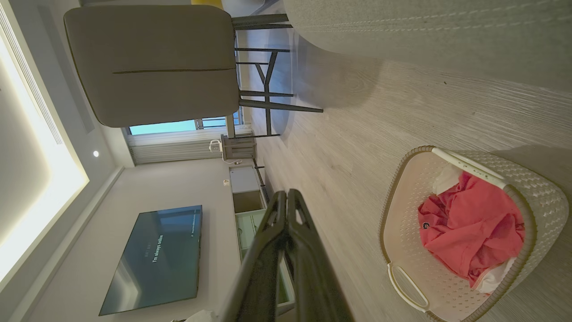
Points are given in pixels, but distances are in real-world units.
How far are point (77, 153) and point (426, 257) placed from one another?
3.615 meters

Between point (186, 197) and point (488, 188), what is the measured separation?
3.020 meters

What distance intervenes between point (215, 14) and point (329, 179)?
33.21 inches

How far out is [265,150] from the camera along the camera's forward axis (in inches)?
109.29

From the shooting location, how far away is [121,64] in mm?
707

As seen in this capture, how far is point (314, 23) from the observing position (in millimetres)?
317

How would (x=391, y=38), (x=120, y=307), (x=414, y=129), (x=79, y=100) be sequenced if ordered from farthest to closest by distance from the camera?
1. (x=79, y=100)
2. (x=120, y=307)
3. (x=414, y=129)
4. (x=391, y=38)

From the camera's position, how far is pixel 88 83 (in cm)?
68.8

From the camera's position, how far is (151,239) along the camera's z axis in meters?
2.137

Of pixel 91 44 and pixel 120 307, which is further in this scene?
pixel 120 307

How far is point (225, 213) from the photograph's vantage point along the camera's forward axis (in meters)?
2.605

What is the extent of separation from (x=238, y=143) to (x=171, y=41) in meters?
2.701

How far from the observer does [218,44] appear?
0.832 meters

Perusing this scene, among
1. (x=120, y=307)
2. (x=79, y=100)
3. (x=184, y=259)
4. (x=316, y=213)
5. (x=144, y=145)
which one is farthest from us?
(x=144, y=145)

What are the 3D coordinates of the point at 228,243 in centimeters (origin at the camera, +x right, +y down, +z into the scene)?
(-58.1, 86.5, 223.3)

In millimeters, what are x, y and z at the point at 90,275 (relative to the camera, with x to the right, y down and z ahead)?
(-1745, 1043, 1898)

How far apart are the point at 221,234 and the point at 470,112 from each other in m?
2.360

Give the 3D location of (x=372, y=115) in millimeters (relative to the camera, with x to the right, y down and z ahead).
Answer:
(284, -143, 714)

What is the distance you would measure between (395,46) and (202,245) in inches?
95.07

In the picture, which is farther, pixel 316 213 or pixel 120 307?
pixel 120 307

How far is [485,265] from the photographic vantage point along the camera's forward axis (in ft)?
1.135

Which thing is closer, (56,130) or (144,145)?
(56,130)

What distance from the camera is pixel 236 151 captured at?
349.8 centimetres
